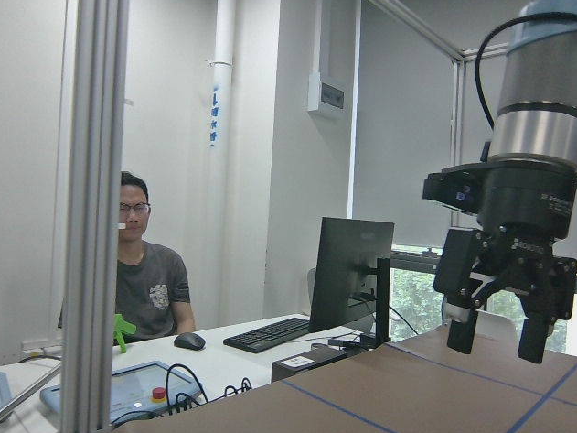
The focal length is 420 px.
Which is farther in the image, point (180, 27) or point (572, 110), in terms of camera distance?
point (180, 27)

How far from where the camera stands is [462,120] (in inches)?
55.14

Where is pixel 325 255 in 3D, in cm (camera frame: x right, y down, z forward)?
(10.2, 10.7, 115.4)

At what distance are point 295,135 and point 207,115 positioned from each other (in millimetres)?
638

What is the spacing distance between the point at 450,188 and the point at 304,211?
234.8cm

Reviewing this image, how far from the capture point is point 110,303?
1.969 feet

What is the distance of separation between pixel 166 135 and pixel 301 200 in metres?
0.980

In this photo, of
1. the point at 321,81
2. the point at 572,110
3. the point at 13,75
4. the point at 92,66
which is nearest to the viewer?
the point at 572,110

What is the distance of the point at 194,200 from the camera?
113.47 inches

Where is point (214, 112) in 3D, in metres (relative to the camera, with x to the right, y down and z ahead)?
(-0.478, -0.673, 2.738)

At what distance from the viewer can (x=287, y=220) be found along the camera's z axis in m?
2.676

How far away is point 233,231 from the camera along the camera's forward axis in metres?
2.744

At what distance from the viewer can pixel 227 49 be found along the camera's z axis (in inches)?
108.04

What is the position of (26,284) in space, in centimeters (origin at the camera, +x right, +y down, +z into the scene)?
(-138.1, 35.8, 223.2)

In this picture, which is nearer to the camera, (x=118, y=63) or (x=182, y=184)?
(x=118, y=63)

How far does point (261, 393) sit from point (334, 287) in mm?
457

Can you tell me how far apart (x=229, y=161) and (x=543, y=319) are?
8.239ft

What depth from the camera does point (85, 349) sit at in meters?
0.579

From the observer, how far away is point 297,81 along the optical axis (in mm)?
2704

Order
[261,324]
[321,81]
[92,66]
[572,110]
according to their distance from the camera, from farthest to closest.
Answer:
[321,81], [261,324], [92,66], [572,110]

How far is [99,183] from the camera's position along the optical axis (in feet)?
1.918

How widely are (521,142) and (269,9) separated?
2568 millimetres

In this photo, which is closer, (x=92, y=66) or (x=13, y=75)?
(x=92, y=66)
